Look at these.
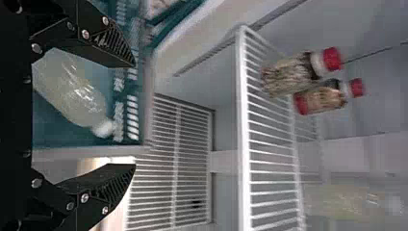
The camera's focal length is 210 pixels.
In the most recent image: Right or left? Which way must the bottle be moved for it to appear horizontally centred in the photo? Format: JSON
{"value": "left"}
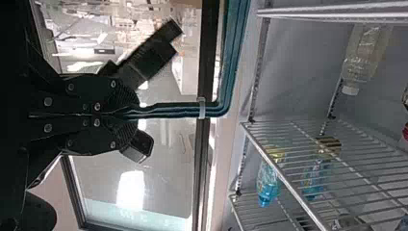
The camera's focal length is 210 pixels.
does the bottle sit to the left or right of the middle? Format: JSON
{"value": "right"}
